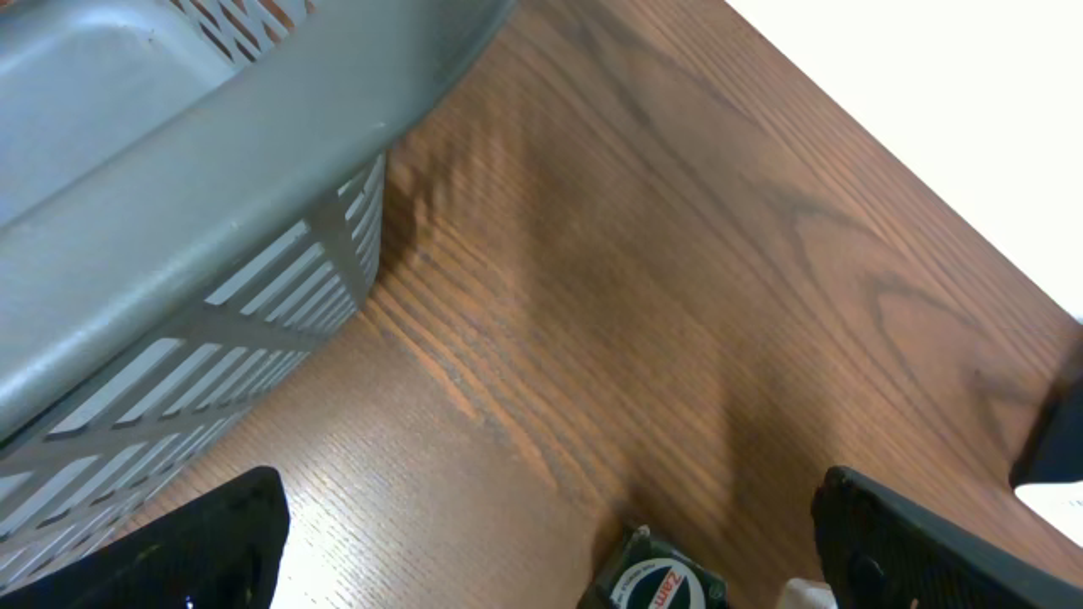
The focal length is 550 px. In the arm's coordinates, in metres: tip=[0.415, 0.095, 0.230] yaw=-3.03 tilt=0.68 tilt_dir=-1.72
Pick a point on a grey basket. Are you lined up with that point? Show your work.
Grey basket: at (190, 229)
Spot straight below the gripper: (458, 439)
Gap right in the picture ~ -0.056 m
Gap up in the picture ~ 0.040 m
Picture right, in the arm's axes = (cos(yaw), sin(yaw)) = (cos(-3.03), sin(-3.03)) = (-0.994, -0.111)
Picture up, in the arm's axes = (-sin(yaw), cos(yaw)) = (0.111, -0.994)
Move = gap right * picture right + gap up * picture up = -0.056 * (-0.994, -0.111) + 0.040 * (0.111, -0.994) = (0.060, -0.034) m
New position = tip + move = (0.415, 0.095) + (0.060, -0.034) = (0.475, 0.061) m
Distance to move = sqrt(0.060**2 + (-0.034)**2) = 0.069 m
Lined up (within 0.02 m)? 0.069 >= 0.02, so no
